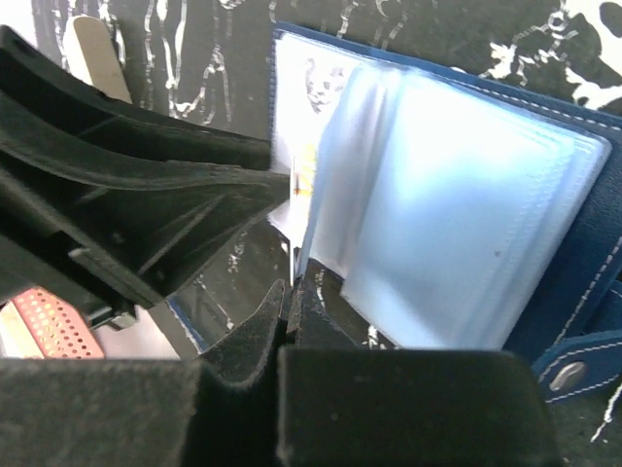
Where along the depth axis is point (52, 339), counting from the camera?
709mm
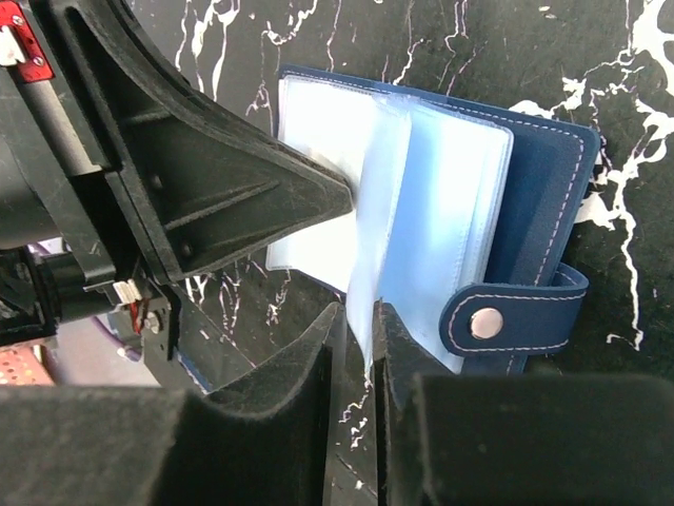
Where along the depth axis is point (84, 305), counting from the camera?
409mm
